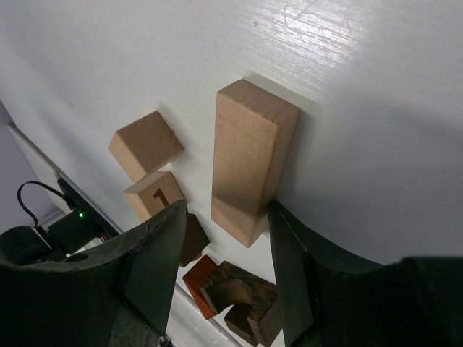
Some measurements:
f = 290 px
[request] Estimate the left/right move needed to align the gripper with the small tan block near (x=145, y=144). Answer in mm.
[reply] left 48
[request] What's the forward offset of the small tan block near (x=145, y=144) from the fingertips along the tool axis, in mm? Just the number.
[reply] 36
